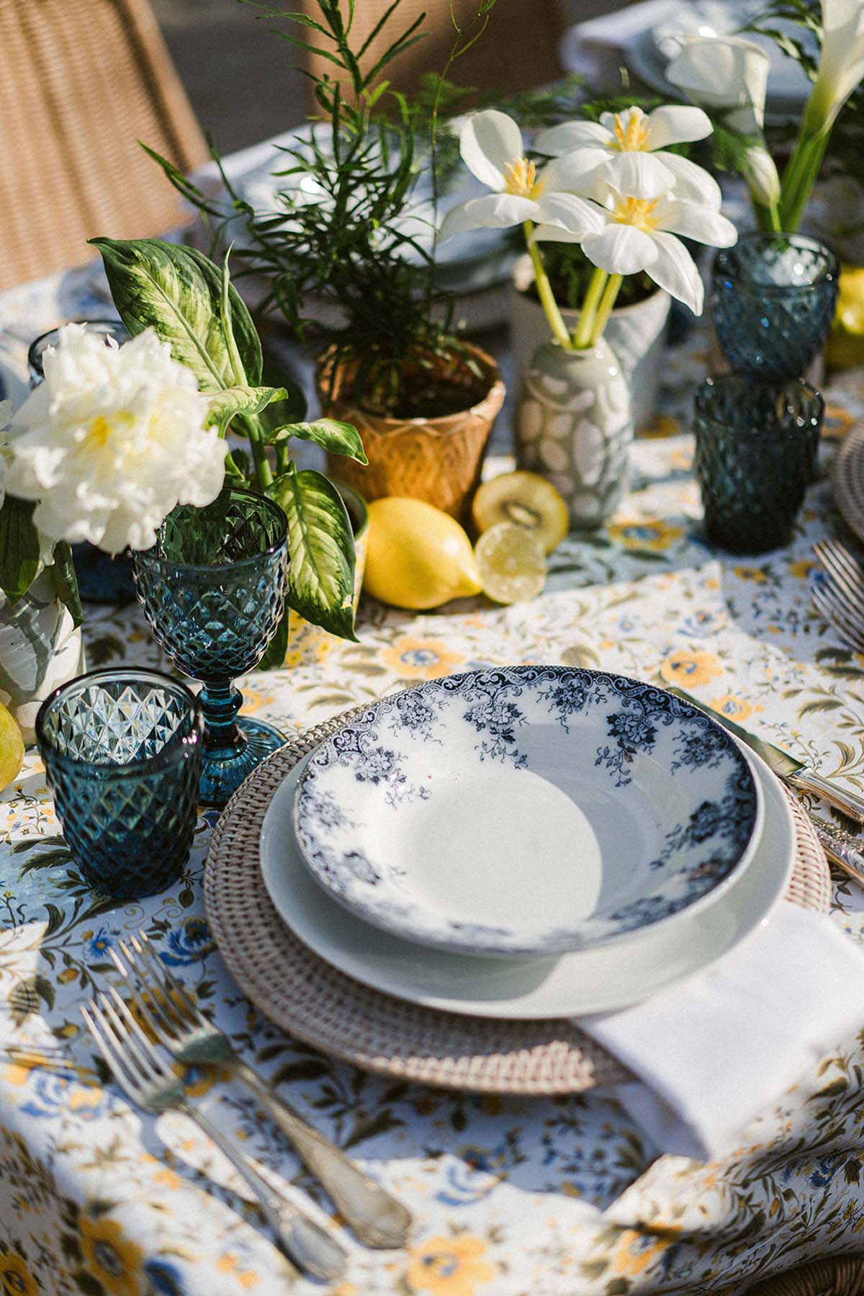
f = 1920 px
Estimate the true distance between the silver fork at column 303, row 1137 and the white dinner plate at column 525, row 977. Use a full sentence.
The distance separating the silver fork at column 303, row 1137 and the white dinner plate at column 525, row 977 is roughly 13.0 centimeters.

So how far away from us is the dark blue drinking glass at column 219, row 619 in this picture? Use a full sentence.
The image puts the dark blue drinking glass at column 219, row 619 at a depth of 102.7 centimeters.

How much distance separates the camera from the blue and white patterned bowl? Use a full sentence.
The image puts the blue and white patterned bowl at a depth of 102.7 centimeters.

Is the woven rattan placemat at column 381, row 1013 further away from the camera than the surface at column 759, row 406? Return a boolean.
false

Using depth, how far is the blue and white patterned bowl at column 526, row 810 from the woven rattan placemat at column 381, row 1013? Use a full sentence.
The actual distance between the blue and white patterned bowl at column 526, row 810 and the woven rattan placemat at column 381, row 1013 is close to 16.3 centimeters.

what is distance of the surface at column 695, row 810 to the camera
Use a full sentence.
The surface at column 695, row 810 appears at a camera distance of 98.5 centimeters.

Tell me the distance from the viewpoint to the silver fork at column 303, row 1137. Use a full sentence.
The distance from the camera to the silver fork at column 303, row 1137 comes out to 87.4 centimeters.

